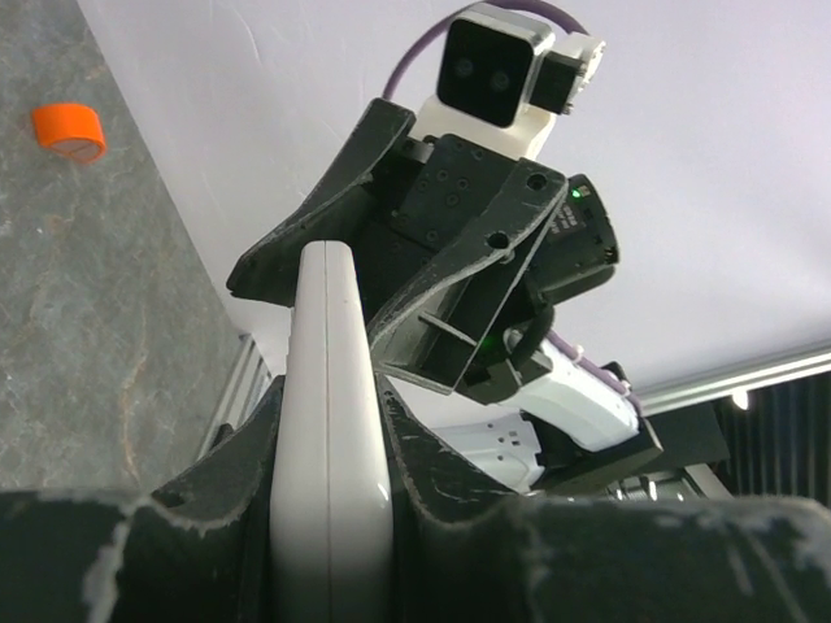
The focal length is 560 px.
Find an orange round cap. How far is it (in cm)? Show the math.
Pixel: (68, 122)
Endpoints: (37, 141), (100, 125)
Span in pixels = √((100 − 37)² + (141 − 125)²) = 65 px
Physical span ≈ 5.5 cm
Depth = focal length × physical span / span in pixels = 560 × 5.5 / 65 = 47.4 cm
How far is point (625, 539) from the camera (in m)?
0.033
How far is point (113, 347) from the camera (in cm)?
49.5
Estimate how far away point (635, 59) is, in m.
0.663
